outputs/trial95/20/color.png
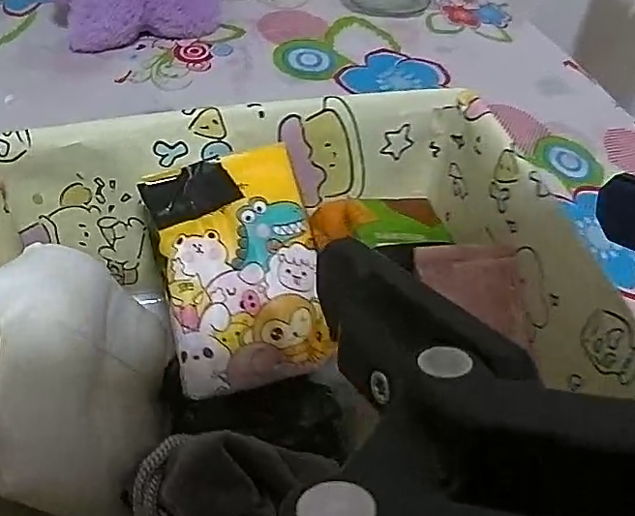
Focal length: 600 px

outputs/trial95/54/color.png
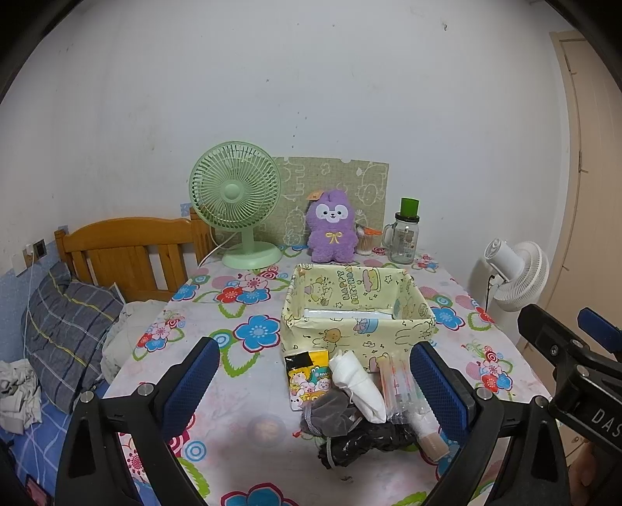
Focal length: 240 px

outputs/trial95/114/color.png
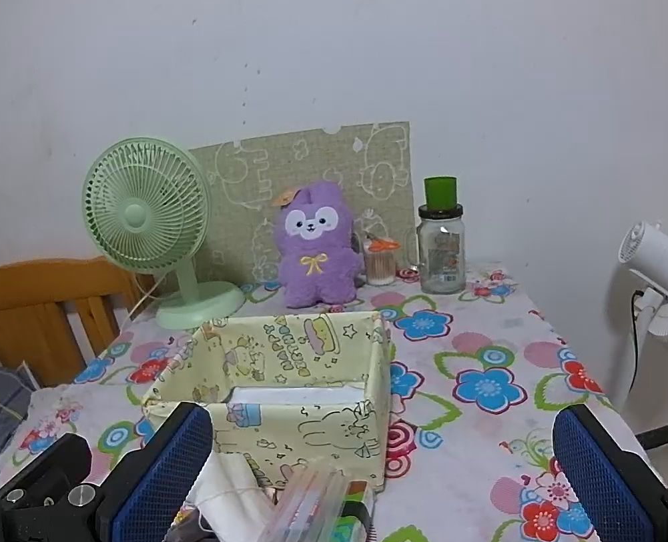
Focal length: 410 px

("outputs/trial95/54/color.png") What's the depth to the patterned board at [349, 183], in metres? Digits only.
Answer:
0.705
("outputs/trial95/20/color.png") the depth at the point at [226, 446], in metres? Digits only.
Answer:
0.135
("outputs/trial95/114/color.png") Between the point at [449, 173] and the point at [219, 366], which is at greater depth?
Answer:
point at [449, 173]
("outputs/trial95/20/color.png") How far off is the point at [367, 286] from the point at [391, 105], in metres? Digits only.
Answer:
0.129
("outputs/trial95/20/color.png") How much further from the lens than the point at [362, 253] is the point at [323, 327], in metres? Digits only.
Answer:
0.079
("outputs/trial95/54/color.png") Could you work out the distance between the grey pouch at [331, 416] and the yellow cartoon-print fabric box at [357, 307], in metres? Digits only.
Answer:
0.241
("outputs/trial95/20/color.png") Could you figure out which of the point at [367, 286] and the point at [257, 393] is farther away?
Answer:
point at [257, 393]
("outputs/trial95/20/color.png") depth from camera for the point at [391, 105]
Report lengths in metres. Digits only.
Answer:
0.213
